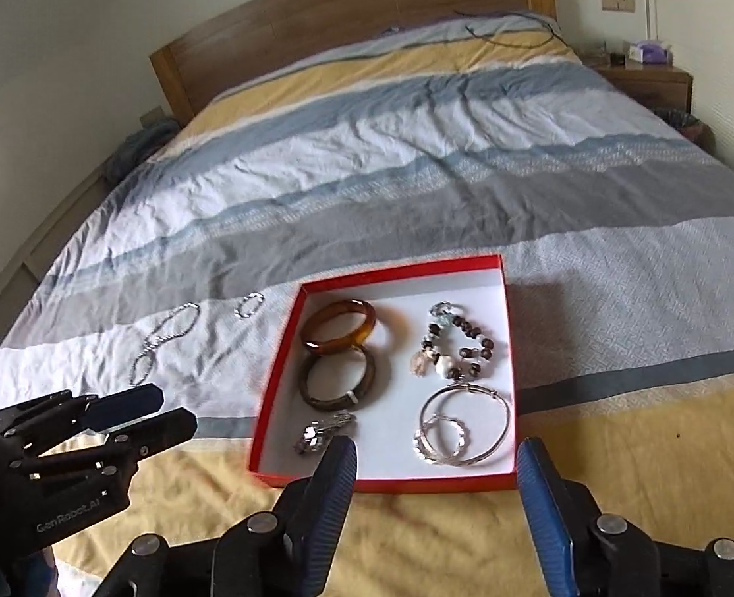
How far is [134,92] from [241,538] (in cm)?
243.0

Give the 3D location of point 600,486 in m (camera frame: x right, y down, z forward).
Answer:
(0.152, 0.124, 0.216)

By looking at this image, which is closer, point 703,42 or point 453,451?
point 453,451

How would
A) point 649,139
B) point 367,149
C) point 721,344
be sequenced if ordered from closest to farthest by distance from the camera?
1. point 721,344
2. point 649,139
3. point 367,149

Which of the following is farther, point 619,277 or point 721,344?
point 619,277

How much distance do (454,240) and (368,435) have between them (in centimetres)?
23.9

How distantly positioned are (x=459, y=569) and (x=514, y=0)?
187.7cm

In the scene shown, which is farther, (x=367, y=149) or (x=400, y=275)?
(x=367, y=149)

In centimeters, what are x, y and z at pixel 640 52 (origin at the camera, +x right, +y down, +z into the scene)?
(105.9, -108.6, 118.1)

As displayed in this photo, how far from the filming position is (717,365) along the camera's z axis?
23.4cm

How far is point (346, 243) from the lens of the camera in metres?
0.511

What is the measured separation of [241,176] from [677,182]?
832 millimetres

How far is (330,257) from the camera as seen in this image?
50.0cm

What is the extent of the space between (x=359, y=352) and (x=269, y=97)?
1.304 m

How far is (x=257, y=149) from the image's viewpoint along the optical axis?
0.991m

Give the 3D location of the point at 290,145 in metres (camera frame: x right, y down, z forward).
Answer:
(-0.192, -0.363, 0.913)

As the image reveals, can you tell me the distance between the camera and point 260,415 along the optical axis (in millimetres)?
322

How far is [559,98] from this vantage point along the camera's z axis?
753mm

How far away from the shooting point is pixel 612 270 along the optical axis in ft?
1.116

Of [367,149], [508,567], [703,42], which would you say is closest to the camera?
[508,567]

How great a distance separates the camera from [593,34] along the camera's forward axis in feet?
4.478

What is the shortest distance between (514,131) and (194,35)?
68.21 inches

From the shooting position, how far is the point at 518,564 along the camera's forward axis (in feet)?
0.663
